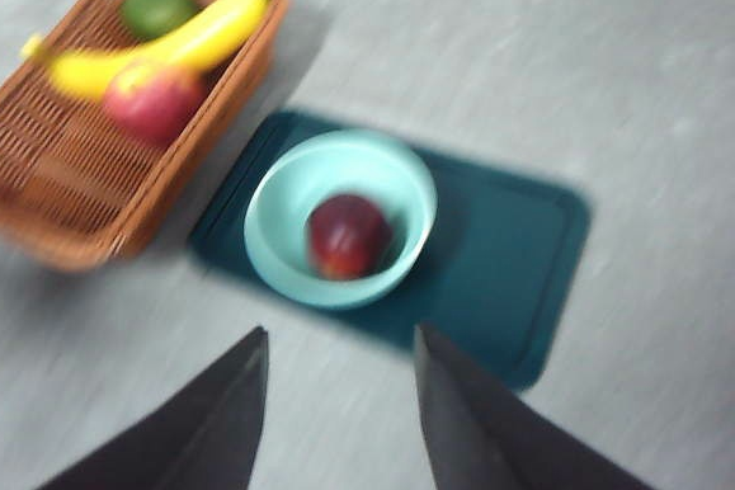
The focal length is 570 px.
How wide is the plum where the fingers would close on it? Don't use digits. Six centimetres.
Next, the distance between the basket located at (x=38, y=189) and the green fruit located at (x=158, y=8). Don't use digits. Nineteen centimetres.
